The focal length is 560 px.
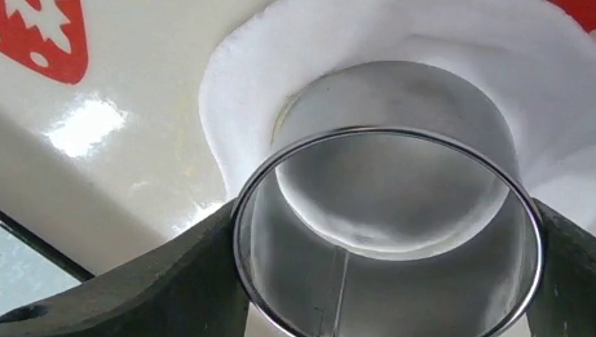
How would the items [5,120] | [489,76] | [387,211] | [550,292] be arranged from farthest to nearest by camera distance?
1. [5,120]
2. [387,211]
3. [489,76]
4. [550,292]

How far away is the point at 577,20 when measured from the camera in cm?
12.6

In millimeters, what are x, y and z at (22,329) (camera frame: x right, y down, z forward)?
(-32, 19, 72)

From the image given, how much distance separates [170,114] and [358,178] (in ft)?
0.189

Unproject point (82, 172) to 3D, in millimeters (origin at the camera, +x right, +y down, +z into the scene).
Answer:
(-66, 1, 187)

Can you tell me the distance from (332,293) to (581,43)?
9.2cm

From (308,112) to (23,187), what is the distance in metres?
0.110

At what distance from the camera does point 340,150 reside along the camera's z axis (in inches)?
5.95

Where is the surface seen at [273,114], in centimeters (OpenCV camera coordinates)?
(-0.6, -1.5, 15.8)

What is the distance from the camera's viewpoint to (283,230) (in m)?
0.155

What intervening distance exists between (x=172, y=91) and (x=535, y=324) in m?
0.113

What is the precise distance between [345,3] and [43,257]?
0.149 m

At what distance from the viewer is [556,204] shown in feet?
0.504

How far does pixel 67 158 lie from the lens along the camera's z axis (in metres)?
0.184

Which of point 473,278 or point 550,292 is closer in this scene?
point 550,292

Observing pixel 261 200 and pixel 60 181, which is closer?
pixel 261 200

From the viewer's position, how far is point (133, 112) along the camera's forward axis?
17.0 cm

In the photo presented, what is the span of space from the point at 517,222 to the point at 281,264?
62mm

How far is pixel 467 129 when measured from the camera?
122 millimetres

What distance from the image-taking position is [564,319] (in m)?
0.102

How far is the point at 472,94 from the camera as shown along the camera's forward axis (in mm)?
135

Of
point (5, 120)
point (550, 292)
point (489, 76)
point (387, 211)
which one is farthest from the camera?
point (5, 120)

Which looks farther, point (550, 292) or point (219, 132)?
point (219, 132)
